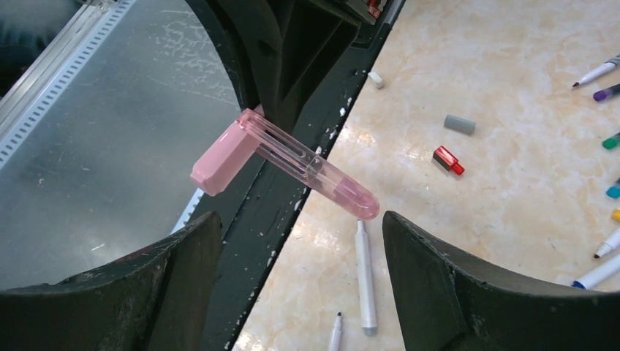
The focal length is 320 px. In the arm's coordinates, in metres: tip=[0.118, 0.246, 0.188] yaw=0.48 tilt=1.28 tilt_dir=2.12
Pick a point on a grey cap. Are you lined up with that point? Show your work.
Grey cap: at (457, 123)
Going straight down, the gripper lands at: (344, 269)
Error right in the image ≈ 0.128 m
Error up in the image ≈ 0.146 m
Image right, in the arm's axes = (cos(yaw), sin(yaw)) = (cos(0.48), sin(0.48)) = (0.887, 0.462)
Image up, in the arm's axes = (-sin(yaw), cos(yaw)) = (-0.462, 0.887)
Move = error right × image right + error up × image up = 0.128 × (0.887, 0.462) + 0.146 × (-0.462, 0.887) = (0.046, 0.189) m
New position = tip + move = (0.118, 0.246) + (0.046, 0.189) = (0.164, 0.435) m
Distance to move = √(0.046² + 0.189²) = 0.195 m
Lined up (within 0.02 m)? 0.195 ≥ 0.02, so no
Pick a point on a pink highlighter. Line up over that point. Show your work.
Pink highlighter: at (252, 135)
Going straight down, the gripper lands at: (344, 269)
Error right in the image ≈ -0.024 m
Error up in the image ≈ 0.043 m
Image right, in the arm's axes = (cos(yaw), sin(yaw)) = (cos(0.48), sin(0.48)) = (0.887, 0.462)
Image up, in the arm's axes = (-sin(yaw), cos(yaw)) = (-0.462, 0.887)
Move = error right × image right + error up × image up = -0.024 × (0.887, 0.462) + 0.043 × (-0.462, 0.887) = (-0.041, 0.027) m
New position = tip + move = (0.118, 0.246) + (-0.041, 0.027) = (0.077, 0.273) m
Distance to move = √((-0.041)² + 0.027²) = 0.049 m
Lined up before the move (within 0.02 m)? 0.049 ≥ 0.02, so no
